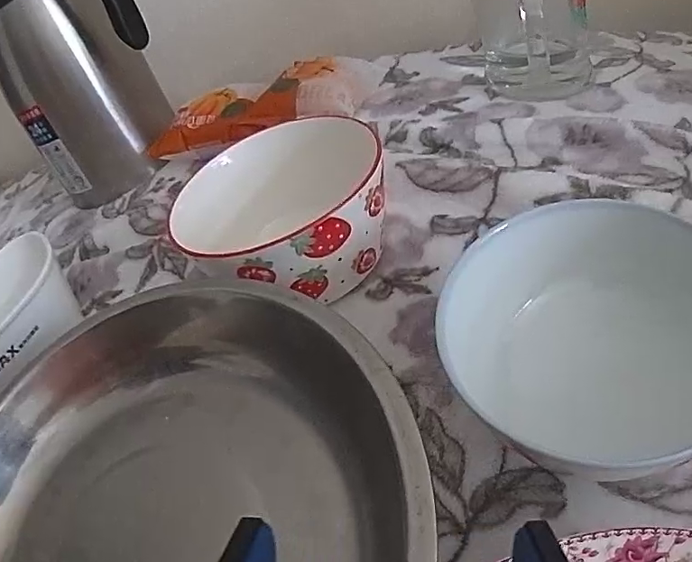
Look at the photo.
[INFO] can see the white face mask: NO
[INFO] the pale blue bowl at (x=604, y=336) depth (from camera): 7.6in
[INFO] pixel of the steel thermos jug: (x=72, y=56)
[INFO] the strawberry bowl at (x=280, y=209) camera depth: 13.3in
